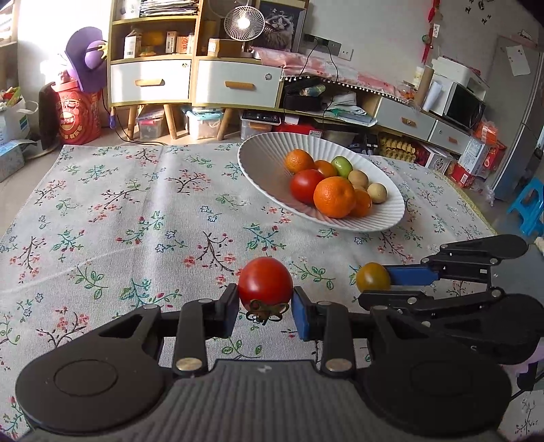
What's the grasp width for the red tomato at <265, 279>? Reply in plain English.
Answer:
I'd put it at 0.03 m.
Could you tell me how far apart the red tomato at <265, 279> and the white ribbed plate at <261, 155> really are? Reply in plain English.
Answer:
About 0.20 m.
